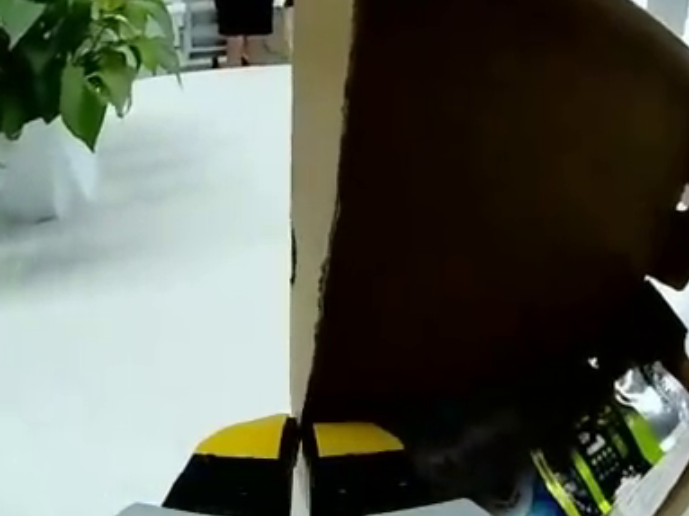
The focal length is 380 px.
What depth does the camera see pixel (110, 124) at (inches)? 21 in.
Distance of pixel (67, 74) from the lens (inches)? 9 in.
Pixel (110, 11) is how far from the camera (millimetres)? 291 mm.
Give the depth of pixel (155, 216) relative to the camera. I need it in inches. 15 in.
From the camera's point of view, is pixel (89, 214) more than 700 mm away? No.
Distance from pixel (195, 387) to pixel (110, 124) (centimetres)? 54 cm.
